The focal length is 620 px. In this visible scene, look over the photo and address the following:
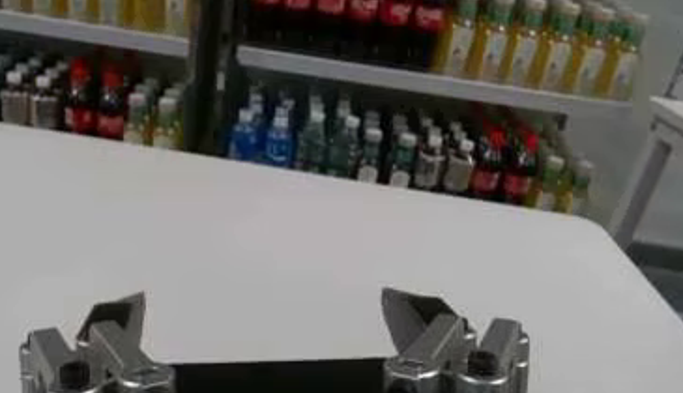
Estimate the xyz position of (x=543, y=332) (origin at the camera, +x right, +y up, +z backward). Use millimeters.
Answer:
(142, -97, -452)

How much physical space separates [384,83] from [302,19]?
0.228m

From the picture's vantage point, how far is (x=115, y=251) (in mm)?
428

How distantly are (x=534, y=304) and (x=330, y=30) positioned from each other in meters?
1.012

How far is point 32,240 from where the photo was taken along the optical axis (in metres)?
0.418

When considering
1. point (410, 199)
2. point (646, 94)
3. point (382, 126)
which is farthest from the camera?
point (382, 126)

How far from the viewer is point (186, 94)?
129.3 centimetres

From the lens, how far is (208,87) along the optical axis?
1.285 meters

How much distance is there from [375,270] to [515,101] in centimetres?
105.9

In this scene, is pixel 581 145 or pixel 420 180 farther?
pixel 581 145

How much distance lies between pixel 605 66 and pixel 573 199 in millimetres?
315

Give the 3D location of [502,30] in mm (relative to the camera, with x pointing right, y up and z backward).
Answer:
(344, 357, -1388)

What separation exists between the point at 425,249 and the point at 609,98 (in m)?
1.115

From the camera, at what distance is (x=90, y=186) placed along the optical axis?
0.503 metres

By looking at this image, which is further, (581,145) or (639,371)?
(581,145)

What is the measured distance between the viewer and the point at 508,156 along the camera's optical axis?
4.951 ft

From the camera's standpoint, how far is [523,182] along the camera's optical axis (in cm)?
151.7

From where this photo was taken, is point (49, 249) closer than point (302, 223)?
Yes

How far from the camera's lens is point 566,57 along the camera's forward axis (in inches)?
56.02

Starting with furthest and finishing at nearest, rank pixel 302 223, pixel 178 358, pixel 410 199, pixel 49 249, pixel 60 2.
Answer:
pixel 60 2 → pixel 410 199 → pixel 302 223 → pixel 49 249 → pixel 178 358

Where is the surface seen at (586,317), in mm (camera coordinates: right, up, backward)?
(182, -91, -479)

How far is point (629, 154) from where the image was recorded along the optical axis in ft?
5.032

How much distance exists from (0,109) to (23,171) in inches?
40.87
